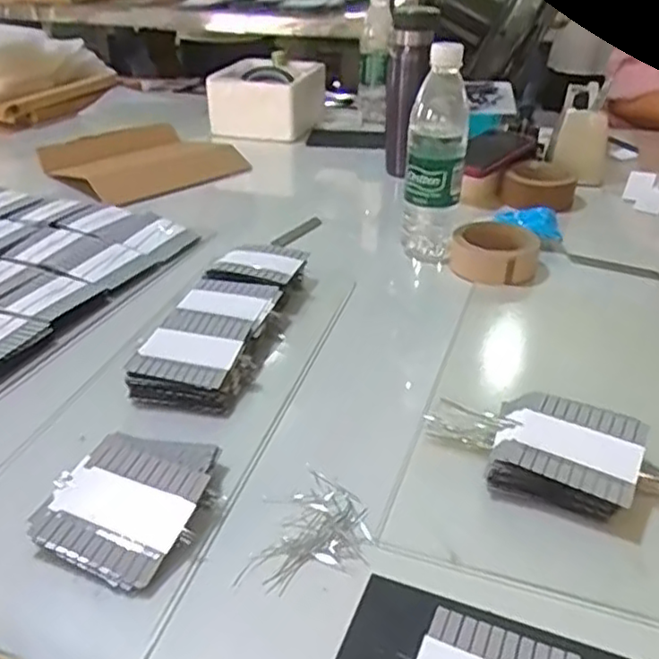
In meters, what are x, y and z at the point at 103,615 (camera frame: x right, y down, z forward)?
(-0.131, 0.165, 0.391)

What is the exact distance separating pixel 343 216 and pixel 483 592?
3.343 feet

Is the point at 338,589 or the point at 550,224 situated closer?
the point at 338,589

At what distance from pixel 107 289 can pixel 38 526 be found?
305 millimetres

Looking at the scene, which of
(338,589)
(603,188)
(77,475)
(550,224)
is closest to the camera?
(338,589)

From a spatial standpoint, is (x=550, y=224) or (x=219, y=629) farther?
(x=550, y=224)

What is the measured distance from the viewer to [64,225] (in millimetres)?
790

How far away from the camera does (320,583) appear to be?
0.41m

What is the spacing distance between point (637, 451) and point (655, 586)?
0.292ft

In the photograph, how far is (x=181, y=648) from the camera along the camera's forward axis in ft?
1.22

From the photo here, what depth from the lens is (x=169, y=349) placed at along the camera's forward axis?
0.56m

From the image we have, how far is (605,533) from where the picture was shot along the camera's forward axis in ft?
1.44

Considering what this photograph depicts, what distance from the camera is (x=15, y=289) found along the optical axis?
2.215ft

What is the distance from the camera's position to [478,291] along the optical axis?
0.70 meters

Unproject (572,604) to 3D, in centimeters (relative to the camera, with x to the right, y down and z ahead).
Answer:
(14.0, 15.8, 39.0)

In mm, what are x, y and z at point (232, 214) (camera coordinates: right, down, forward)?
(-152, -180, 1063)

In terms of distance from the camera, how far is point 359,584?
409mm

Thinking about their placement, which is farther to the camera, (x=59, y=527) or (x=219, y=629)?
(x=59, y=527)

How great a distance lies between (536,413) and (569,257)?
0.36 m

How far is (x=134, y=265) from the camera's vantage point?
28.53 inches

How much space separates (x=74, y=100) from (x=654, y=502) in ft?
3.75

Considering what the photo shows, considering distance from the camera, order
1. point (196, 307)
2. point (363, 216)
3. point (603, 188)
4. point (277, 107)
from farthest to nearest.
point (363, 216)
point (277, 107)
point (603, 188)
point (196, 307)

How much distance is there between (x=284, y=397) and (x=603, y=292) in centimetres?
37.3
